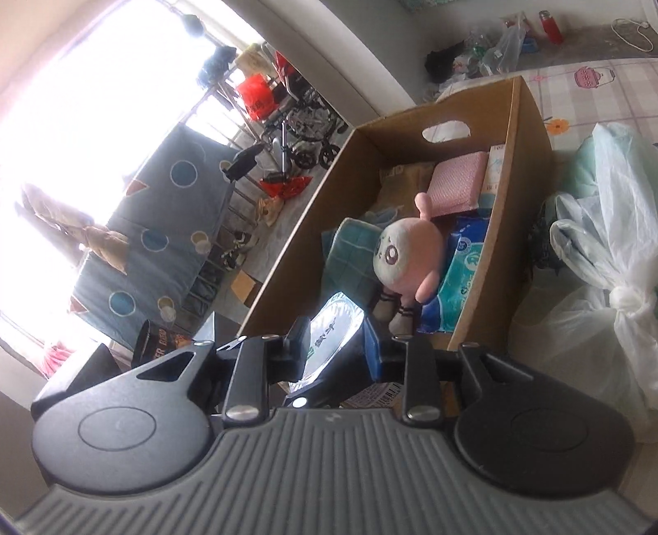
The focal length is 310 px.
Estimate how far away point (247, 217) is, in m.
2.46
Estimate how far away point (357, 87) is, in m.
1.57
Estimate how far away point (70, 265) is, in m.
1.30
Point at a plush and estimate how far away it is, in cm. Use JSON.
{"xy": [407, 261], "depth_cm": 30.6}
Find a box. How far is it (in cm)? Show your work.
Location: (245, 287)
Endpoints: (238, 299), (252, 278)
Size in pixels = sqrt((252 - 238)**2 + (299 - 278)**2) = 25 px
Physical size ~ 12.8 cm
Distance = focal length * physical size / size in pixels = 310 * 12.8 / 25 = 158.7 cm
